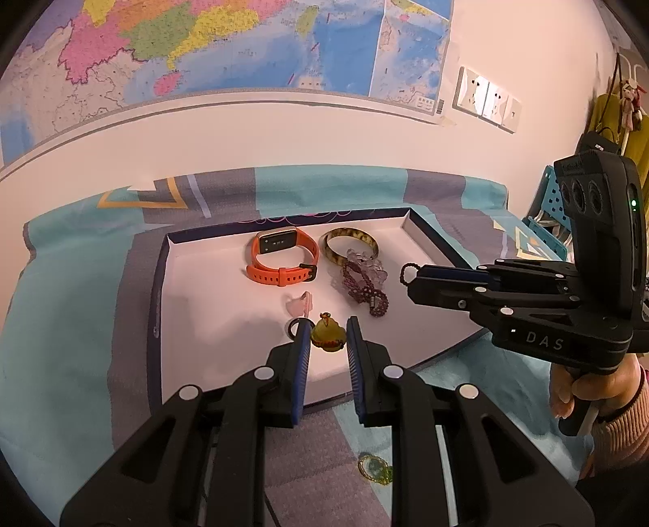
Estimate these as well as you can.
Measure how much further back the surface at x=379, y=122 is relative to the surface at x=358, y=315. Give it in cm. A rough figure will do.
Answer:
13
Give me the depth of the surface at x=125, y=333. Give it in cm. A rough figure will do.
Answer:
16
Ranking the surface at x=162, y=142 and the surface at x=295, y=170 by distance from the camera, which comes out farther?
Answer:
surface at x=295, y=170
